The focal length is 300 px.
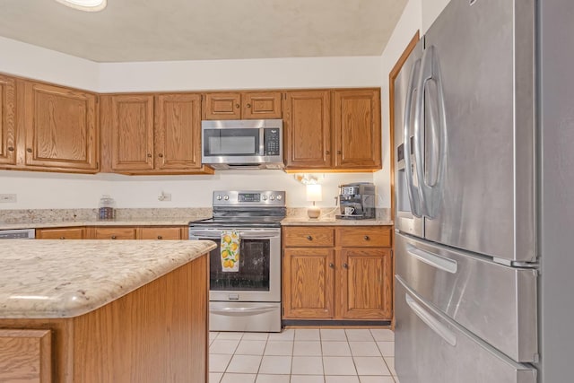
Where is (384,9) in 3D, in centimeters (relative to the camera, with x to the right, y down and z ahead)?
(72, -134, 222)

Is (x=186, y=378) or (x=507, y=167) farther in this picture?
(x=186, y=378)

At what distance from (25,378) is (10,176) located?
128 inches

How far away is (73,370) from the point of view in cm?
48

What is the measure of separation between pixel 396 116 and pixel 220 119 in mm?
1821

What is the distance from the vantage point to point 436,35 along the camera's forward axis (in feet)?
3.64

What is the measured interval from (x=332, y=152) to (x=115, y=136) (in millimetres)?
2127

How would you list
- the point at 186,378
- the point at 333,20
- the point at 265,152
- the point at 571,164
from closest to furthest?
the point at 571,164 → the point at 186,378 → the point at 333,20 → the point at 265,152

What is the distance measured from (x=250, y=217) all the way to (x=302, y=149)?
2.83ft

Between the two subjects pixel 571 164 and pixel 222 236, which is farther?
pixel 222 236

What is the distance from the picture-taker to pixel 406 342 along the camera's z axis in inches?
57.5

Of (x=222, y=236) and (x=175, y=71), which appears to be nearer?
(x=222, y=236)

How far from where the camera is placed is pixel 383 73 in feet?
9.23

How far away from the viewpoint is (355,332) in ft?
8.06

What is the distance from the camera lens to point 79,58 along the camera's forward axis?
9.55 feet

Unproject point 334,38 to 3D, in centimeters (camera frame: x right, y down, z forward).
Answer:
(41, -132, 259)

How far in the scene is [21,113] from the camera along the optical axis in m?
2.62

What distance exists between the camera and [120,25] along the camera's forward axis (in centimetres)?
242

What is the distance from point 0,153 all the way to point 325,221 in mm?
2792

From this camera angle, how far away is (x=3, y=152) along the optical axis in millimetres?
2539

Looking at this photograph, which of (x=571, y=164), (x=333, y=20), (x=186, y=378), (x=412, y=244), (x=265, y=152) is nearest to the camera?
(x=571, y=164)

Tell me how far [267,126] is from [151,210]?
1.58 meters

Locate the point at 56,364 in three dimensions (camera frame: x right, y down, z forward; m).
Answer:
(-0.36, 0.27, 0.48)
